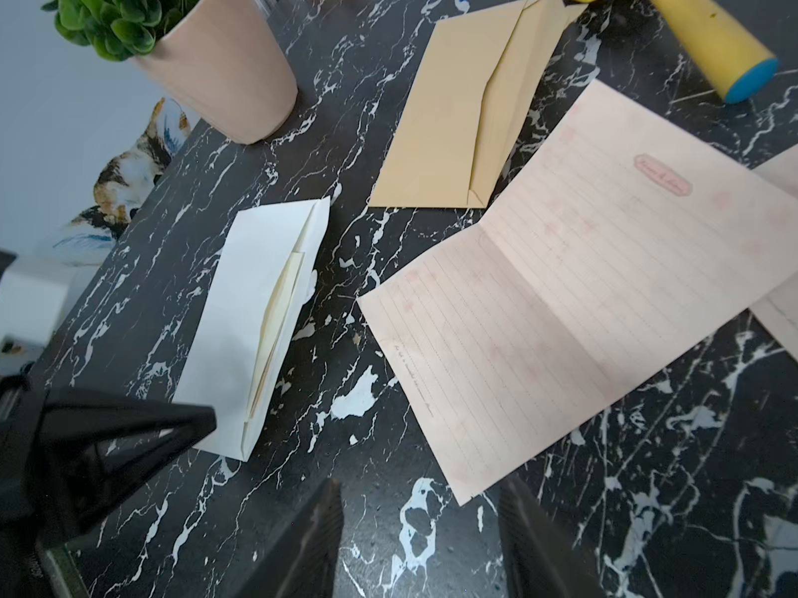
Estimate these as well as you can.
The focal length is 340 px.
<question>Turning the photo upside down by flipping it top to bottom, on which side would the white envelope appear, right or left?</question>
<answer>Left.</answer>
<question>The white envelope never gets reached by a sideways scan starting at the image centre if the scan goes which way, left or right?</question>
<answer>Right.</answer>
